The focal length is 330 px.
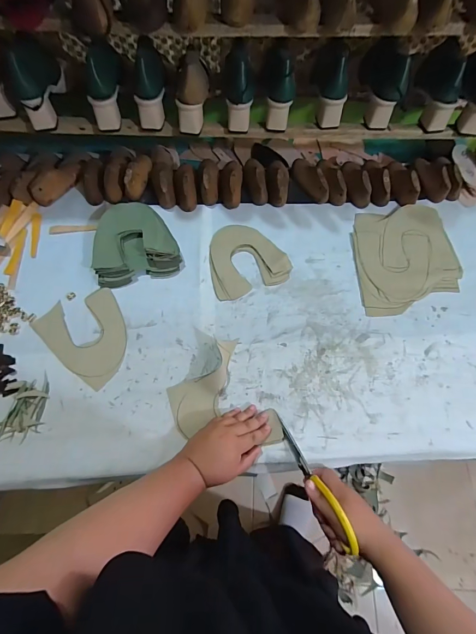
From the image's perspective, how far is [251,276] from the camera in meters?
0.697

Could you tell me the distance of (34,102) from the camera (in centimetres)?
65.6

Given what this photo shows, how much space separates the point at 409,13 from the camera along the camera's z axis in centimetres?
52.0

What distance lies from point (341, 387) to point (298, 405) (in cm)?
9.0

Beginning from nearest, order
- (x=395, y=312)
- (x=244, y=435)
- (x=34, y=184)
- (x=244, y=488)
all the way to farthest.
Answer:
(x=244, y=435) < (x=395, y=312) < (x=34, y=184) < (x=244, y=488)

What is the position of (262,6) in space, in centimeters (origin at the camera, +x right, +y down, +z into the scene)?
(3.9, -49.9, 52.7)

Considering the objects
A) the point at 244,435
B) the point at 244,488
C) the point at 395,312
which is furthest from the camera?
the point at 244,488

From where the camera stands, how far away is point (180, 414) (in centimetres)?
57.3

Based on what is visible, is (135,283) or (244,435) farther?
(135,283)

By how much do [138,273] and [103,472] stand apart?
377mm

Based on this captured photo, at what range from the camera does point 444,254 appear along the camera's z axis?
72.0 centimetres

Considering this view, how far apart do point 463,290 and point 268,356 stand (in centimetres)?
43.8

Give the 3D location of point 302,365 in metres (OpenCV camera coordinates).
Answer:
(0.120, 0.091, 0.615)

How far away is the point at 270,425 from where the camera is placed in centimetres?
56.8

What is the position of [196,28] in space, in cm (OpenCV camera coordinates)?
(-6.9, -47.8, 54.2)

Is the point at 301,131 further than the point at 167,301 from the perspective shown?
Yes

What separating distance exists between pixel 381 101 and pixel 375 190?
0.178m

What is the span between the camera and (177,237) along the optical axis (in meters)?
0.740

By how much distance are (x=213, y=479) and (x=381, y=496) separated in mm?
1005

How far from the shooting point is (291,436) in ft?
1.779

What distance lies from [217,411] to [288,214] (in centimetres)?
47.5

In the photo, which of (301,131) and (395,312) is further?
(301,131)

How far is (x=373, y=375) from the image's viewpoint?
61.1 centimetres
